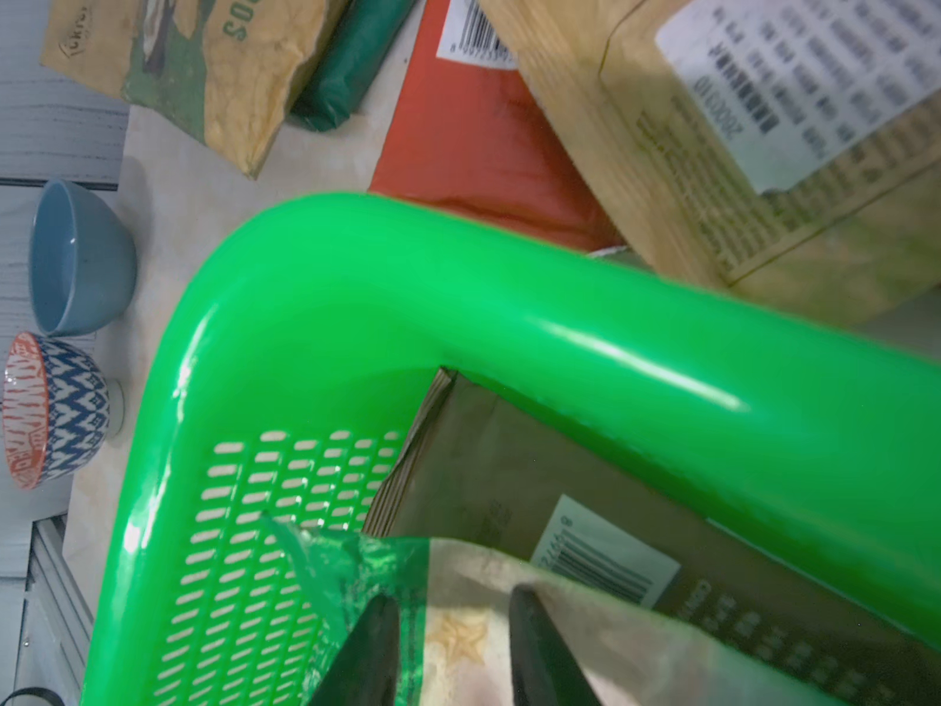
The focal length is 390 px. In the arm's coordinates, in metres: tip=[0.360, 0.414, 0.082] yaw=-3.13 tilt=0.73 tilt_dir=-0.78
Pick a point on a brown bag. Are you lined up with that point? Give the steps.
Brown bag: pixel (510, 466)
Where the gripper would land if it went straight down: (457, 602)
Error right in the image ≈ 0.005 m
Error up in the image ≈ 0.028 m
Image right, in the arm's axes = (cos(yaw), sin(yaw)) = (cos(-3.13), sin(-3.13)) = (-1.000, -0.012)
Image up, in the arm's axes = (-sin(yaw), cos(yaw)) = (0.012, -1.000)
Move = error right · image right + error up · image up = 0.005 · (-1.000, -0.012) + 0.028 · (0.012, -1.000) = (-0.005, -0.028) m
Target = tip + move = (0.360, 0.414) + (-0.005, -0.028) = (0.355, 0.386) m
Length of the move = √((-0.005)² + (-0.028)²) = 0.028 m
Lined up (within 0.02 m)? 0.028 ≥ 0.02, so no
